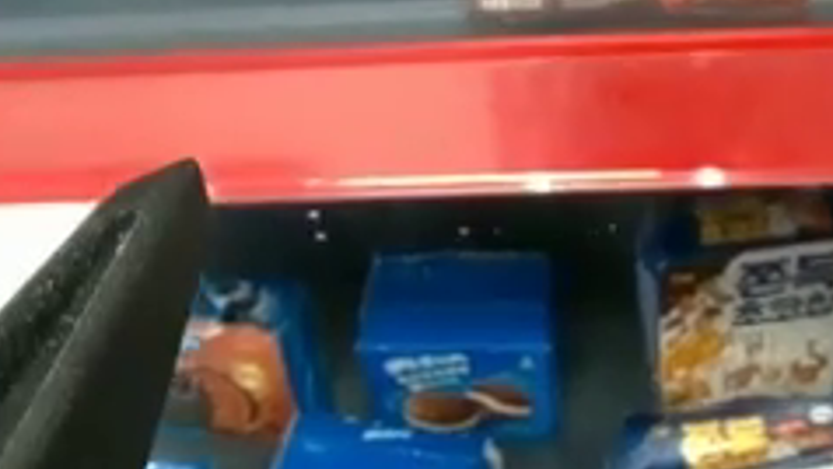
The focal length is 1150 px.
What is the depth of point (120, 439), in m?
0.102
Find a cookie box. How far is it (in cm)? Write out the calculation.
Pixel: (460, 316)
Edges: (358, 344), (551, 344)
Size in the image = 551 - 358 = 193 px
Physical size ≈ 10.2 cm
Depth = focal length * physical size / size in the image = 1150 * 10.2 / 193 = 60.8 cm
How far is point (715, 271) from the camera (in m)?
0.566
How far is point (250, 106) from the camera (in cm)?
29.8
